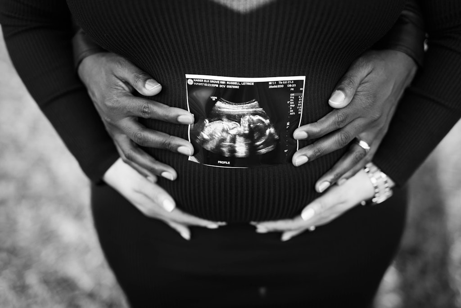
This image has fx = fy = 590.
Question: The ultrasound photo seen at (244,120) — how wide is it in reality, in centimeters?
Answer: approx. 10.3 centimeters

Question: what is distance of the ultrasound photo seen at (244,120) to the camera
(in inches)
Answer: approx. 21.2 inches

